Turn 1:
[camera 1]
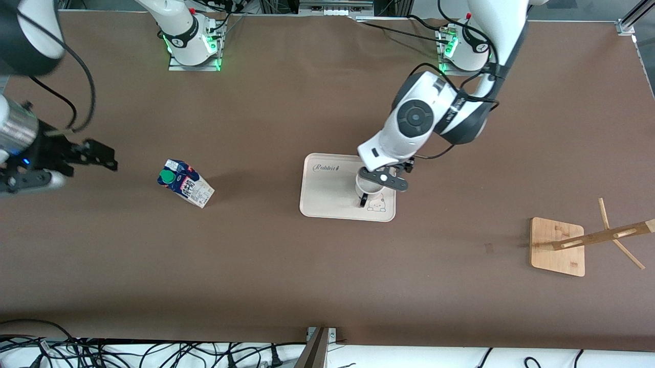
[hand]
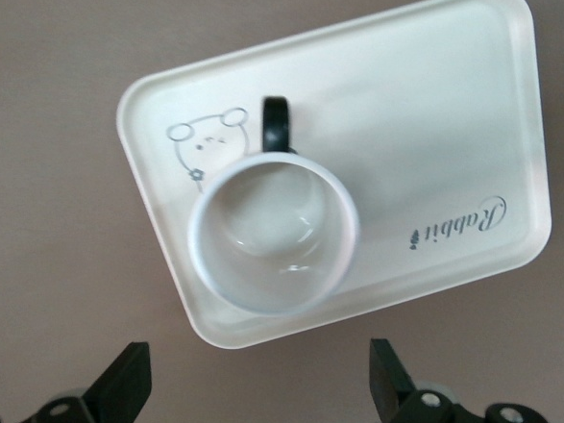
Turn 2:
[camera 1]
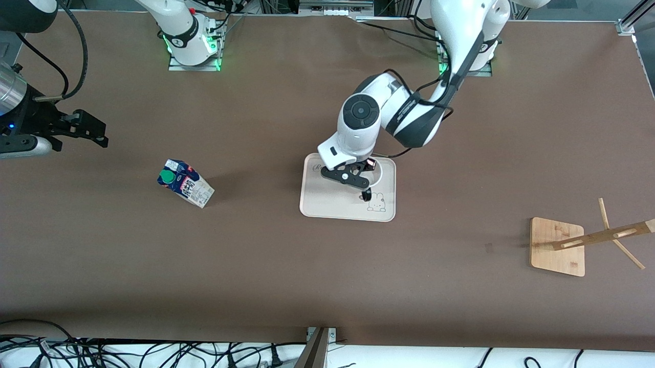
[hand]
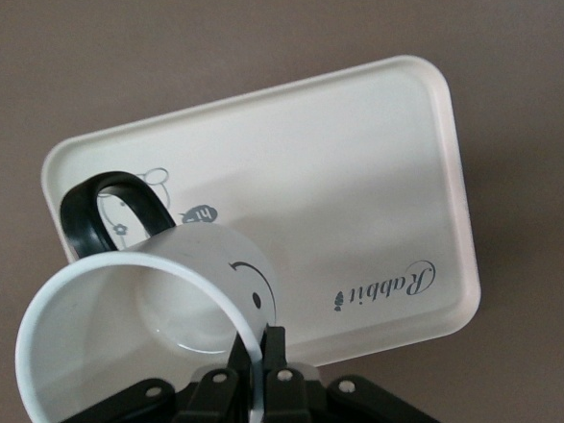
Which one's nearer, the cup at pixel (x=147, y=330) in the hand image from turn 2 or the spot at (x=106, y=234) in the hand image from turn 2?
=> the spot at (x=106, y=234) in the hand image from turn 2
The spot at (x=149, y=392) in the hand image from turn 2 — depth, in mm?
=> approximately 109 millimeters
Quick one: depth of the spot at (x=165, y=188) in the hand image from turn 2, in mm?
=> approximately 284 millimeters
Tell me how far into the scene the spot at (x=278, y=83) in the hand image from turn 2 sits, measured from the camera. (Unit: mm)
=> approximately 273 millimeters
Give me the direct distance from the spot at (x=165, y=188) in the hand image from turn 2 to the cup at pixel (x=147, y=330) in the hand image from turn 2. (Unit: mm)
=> approximately 109 millimeters
